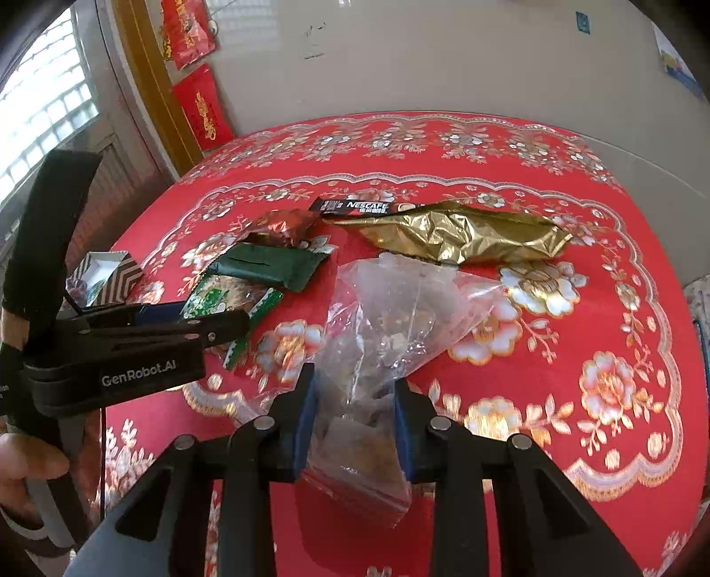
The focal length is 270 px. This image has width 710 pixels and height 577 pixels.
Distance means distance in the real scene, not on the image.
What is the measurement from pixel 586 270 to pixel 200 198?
0.491 meters

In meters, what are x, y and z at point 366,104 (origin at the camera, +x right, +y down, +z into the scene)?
(0.031, -0.412, 0.468)

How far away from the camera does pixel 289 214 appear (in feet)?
0.735

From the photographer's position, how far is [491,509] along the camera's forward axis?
0.087 m

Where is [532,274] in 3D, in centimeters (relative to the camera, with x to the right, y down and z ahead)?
(12.7, -1.7, 16.2)

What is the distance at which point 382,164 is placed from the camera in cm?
30.0

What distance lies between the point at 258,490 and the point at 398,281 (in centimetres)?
10.8

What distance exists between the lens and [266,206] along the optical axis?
288 mm

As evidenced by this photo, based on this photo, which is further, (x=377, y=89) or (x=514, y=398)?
(x=377, y=89)

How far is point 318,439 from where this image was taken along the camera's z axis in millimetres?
109

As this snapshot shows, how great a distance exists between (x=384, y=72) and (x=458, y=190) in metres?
0.379

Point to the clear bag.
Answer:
(382,337)

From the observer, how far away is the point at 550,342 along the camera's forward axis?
0.131 m

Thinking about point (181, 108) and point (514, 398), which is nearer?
point (514, 398)

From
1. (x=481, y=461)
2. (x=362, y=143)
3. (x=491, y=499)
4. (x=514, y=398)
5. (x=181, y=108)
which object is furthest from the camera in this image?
(x=181, y=108)

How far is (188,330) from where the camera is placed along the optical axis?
116mm

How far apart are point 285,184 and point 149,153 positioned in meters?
0.623

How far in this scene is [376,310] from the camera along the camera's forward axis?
0.411ft
